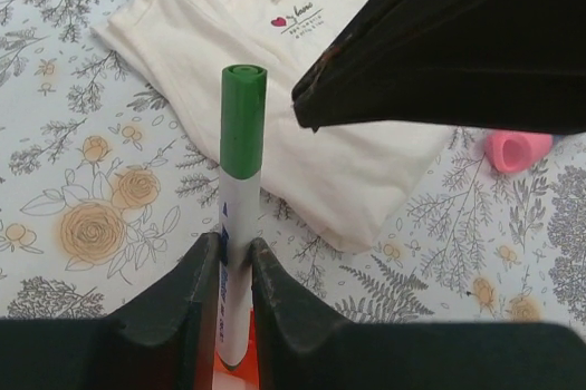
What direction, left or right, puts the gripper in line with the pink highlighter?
right
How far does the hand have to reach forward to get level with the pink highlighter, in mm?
177 mm
